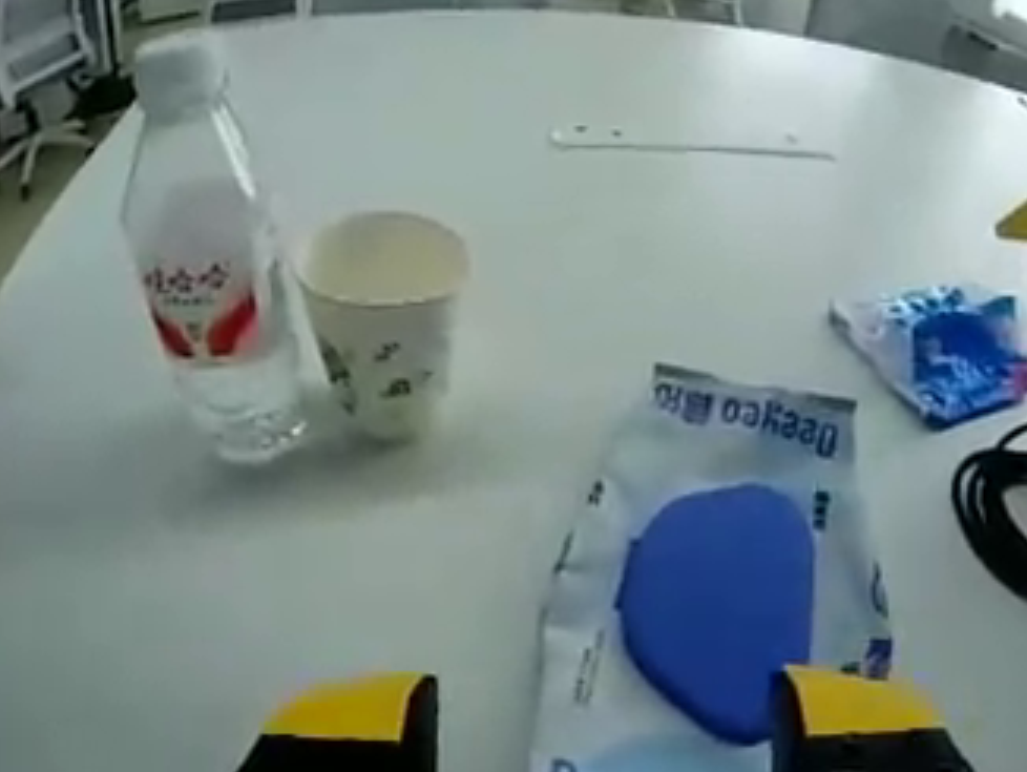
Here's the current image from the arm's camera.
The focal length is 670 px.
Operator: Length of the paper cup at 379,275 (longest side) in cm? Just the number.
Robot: 9.1
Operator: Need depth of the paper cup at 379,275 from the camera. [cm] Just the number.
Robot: 27.3
